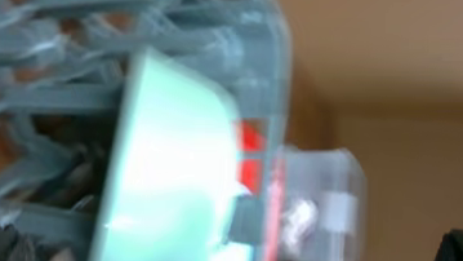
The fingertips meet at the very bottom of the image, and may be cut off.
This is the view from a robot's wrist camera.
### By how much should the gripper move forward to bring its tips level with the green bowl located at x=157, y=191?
5.1 centimeters

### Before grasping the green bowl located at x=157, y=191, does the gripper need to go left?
yes

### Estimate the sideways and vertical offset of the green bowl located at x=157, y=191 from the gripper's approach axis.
left 2.8 centimeters, down 2.3 centimeters

